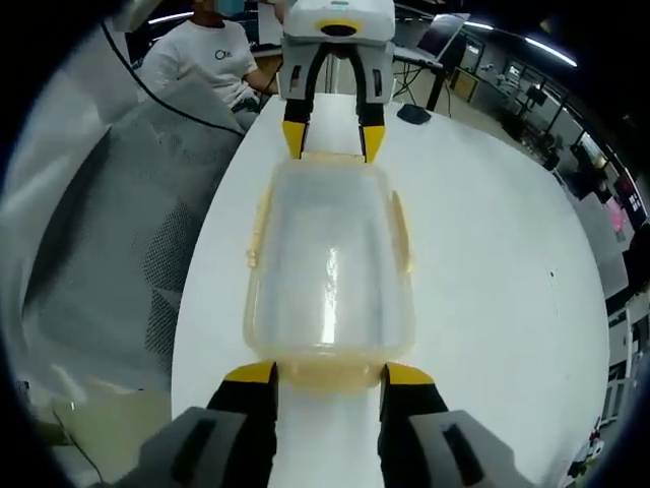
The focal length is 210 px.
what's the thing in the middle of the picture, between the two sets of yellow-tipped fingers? a clear plastic container
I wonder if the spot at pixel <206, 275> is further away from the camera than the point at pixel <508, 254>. no
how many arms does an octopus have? eight arms
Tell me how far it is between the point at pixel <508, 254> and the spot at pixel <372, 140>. About 272 millimetres apart.
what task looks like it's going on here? two grippers seem to be handling a plastic container from opposite ends.
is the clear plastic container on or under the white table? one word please on
